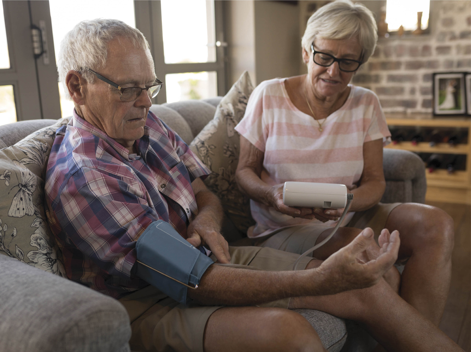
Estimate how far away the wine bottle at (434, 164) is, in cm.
332.8
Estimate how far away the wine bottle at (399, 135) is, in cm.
345.5
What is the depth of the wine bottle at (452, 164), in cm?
327.7
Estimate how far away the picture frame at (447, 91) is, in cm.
342.2
